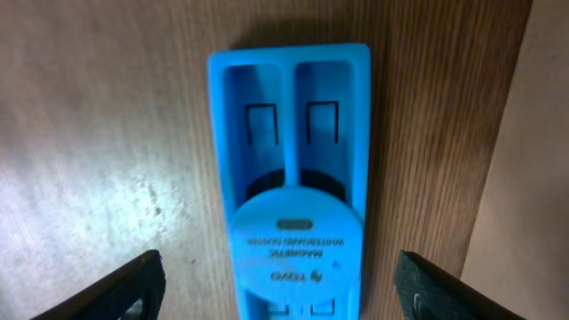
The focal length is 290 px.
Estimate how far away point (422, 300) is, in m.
0.08
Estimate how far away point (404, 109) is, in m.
0.12
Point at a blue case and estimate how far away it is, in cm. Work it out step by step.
Pixel: (289, 92)
Edge pixels: (220, 181), (366, 181)
Apparent span = 366 − 220 = 146 px
Actual span ≈ 5.3 cm
Distance from the camera = focal length × actual span / apparent span = 290 × 5.3 / 146 = 10.5 cm
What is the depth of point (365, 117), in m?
0.10
